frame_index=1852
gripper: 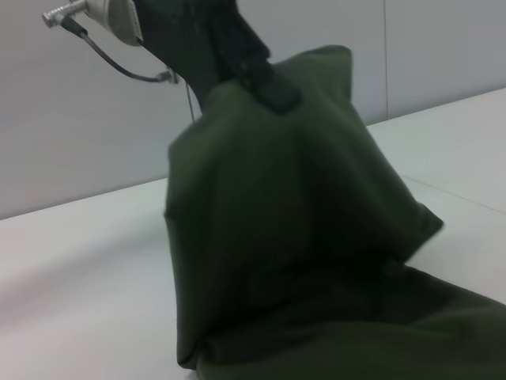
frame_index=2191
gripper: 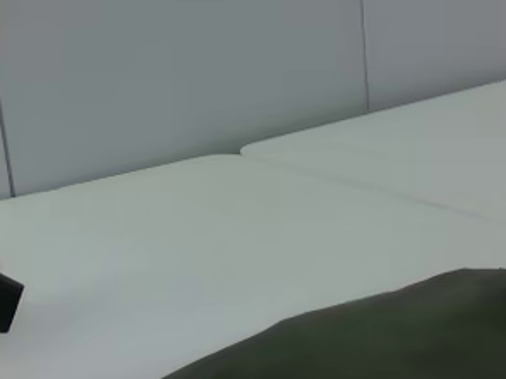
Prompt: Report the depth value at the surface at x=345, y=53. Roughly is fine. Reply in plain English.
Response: 102 centimetres, roughly.

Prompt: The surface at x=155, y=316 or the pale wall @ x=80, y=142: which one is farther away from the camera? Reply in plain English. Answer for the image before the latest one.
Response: The pale wall @ x=80, y=142, it's more distant.

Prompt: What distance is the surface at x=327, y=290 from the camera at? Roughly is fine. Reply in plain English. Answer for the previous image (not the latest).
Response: Roughly 40 centimetres from the viewpoint.

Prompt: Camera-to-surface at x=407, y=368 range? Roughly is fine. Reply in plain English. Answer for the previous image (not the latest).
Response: About 31 centimetres.

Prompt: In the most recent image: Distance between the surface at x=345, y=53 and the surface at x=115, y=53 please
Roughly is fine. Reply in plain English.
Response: Approximately 25 centimetres.

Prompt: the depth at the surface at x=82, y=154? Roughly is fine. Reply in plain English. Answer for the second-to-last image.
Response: Depth: 72 centimetres.

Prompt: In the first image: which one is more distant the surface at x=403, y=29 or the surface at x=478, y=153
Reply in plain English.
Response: The surface at x=403, y=29 is the farther one.

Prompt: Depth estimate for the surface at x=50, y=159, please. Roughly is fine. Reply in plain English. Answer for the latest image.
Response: I'd estimate 88 centimetres.

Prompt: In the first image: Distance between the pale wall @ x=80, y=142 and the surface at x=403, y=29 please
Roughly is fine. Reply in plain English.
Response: approx 60 centimetres

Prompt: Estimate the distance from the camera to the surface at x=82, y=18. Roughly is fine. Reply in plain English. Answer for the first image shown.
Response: Depth: 67 centimetres.

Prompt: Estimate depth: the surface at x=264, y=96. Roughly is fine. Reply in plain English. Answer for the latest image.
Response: Its depth is about 98 centimetres.

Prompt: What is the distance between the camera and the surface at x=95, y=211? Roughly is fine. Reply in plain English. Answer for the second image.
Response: The surface at x=95, y=211 sits about 79 centimetres away.

